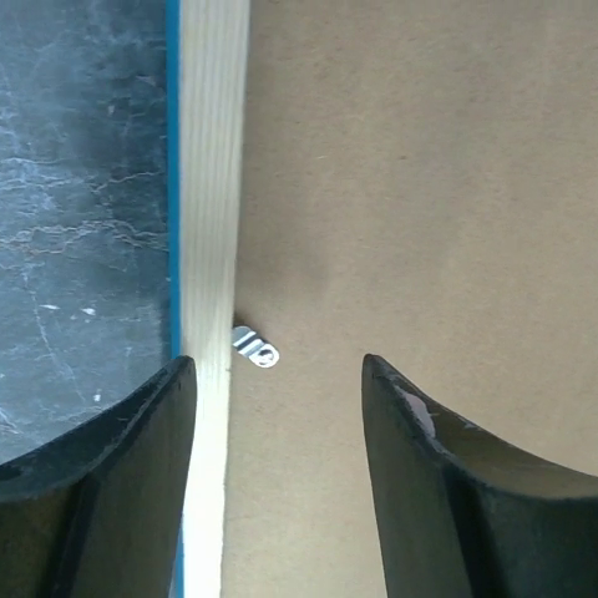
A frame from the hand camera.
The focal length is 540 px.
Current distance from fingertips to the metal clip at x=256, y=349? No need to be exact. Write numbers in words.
two centimetres
